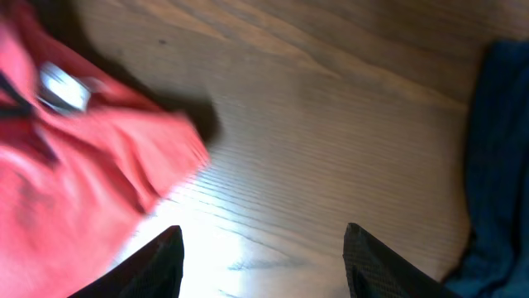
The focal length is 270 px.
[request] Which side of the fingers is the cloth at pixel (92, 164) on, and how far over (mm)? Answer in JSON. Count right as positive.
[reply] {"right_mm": -152}
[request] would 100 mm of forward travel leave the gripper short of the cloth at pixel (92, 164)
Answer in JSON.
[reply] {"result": true}
